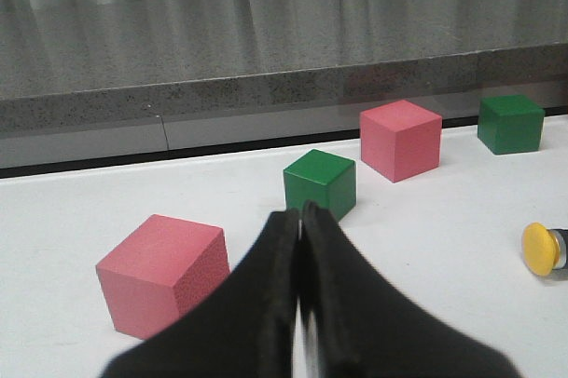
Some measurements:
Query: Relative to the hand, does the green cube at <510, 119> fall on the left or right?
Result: right
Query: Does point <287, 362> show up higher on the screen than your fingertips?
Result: no
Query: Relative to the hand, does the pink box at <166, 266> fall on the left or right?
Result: left
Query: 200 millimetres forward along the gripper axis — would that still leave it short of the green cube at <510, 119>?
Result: yes
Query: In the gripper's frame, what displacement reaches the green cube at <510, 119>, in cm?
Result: right by 22.7 centimetres, down by 8.2 centimetres, forward by 36.0 centimetres
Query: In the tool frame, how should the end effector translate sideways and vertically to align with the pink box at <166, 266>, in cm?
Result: left by 8.2 centimetres, down by 11.0 centimetres
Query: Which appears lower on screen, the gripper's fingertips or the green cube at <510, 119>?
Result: the gripper's fingertips
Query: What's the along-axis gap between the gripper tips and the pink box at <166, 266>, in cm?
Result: about 15.1 centimetres
